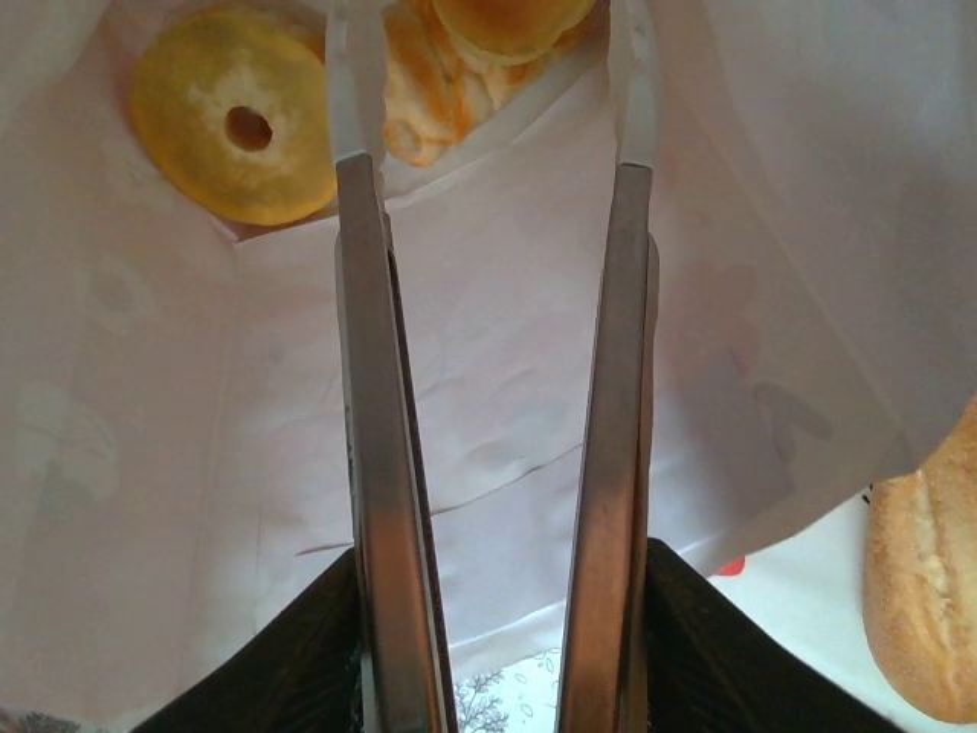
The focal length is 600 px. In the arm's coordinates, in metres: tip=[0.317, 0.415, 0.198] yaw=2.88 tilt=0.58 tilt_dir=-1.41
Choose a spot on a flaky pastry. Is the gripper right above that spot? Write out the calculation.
Flaky pastry: pixel (425, 95)
Where the gripper would land: (503, 571)
Offset right in the image ≈ -0.059 m
Offset up in the image ≈ 0.148 m
Image right, in the arm's axes = (cos(yaw), sin(yaw)) = (cos(2.88), sin(2.88)) = (-0.966, 0.259)
Image up, in the arm's axes = (-sin(yaw), cos(yaw)) = (-0.259, -0.966)
Move = offset right × image right + offset up × image up = -0.059 × (-0.966, 0.259) + 0.148 × (-0.259, -0.966) = (0.019, -0.158) m
New position = tip + move = (0.317, 0.415) + (0.019, -0.158) = (0.336, 0.257) m
Distance to move = √(0.019² + (-0.158)²) = 0.159 m
Lined up (within 0.02 m)? 0.159 ≥ 0.02, so no
